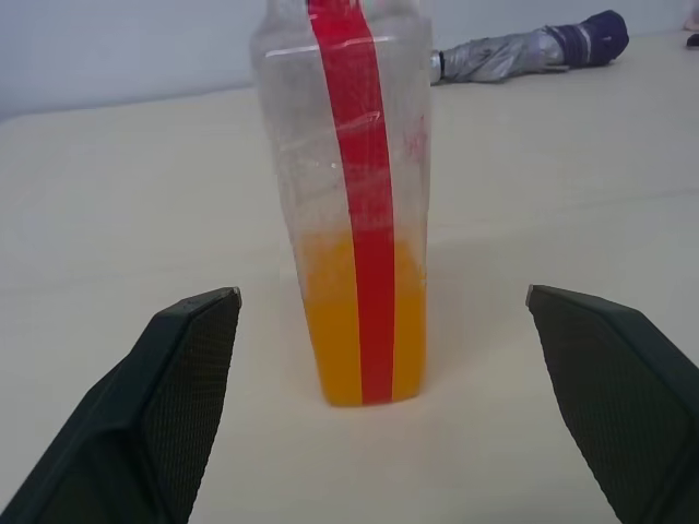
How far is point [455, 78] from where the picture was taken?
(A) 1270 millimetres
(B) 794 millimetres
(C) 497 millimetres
(C) 497 millimetres
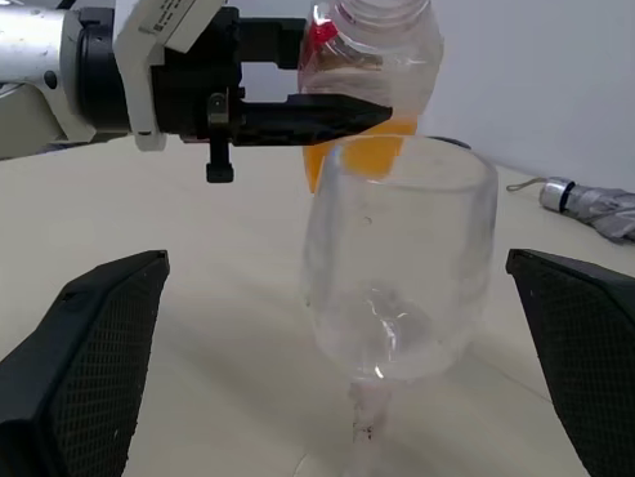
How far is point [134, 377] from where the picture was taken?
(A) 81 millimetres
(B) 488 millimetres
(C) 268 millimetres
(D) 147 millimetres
(A) 81 millimetres
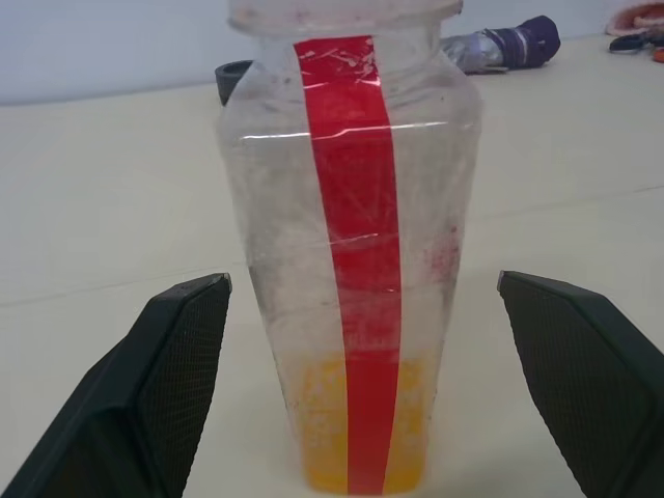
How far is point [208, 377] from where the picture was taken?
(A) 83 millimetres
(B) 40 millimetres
(A) 83 millimetres
